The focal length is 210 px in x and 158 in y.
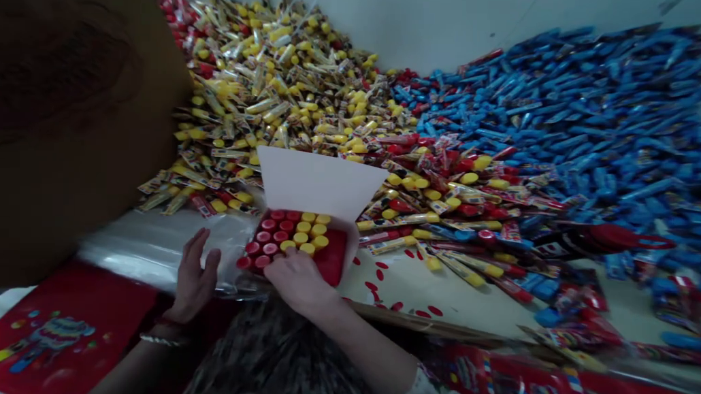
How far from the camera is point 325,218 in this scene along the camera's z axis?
0.413 m

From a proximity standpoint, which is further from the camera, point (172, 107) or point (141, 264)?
point (172, 107)

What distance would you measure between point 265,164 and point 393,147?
385mm

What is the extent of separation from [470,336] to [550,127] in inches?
35.26

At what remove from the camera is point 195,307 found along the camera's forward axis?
25.9 cm

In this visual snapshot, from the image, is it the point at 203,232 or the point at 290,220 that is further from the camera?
the point at 290,220

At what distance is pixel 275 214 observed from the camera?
0.392m

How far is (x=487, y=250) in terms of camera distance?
56.0 centimetres

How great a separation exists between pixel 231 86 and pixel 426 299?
0.902 meters

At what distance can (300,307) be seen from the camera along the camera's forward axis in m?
0.251

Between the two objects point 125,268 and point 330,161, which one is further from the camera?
point 125,268

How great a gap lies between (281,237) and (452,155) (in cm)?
51.5

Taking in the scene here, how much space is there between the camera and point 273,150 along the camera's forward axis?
26.0 cm

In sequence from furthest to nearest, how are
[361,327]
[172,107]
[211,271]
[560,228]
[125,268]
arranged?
[560,228] > [172,107] > [125,268] > [211,271] > [361,327]

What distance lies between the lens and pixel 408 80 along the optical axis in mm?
1005

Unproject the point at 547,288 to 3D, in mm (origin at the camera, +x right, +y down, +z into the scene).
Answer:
(405, 255, 517)

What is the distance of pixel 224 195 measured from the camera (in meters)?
0.493

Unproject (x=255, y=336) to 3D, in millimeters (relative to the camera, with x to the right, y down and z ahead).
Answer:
(-180, 352, 374)

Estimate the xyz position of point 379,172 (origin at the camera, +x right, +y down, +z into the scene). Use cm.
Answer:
(3.4, -4.1, 27.4)

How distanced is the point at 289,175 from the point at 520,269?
1.815 feet

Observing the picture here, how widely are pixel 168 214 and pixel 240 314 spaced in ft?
1.100

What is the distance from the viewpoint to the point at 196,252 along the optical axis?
0.298m

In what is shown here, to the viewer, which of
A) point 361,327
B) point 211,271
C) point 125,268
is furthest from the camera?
point 125,268
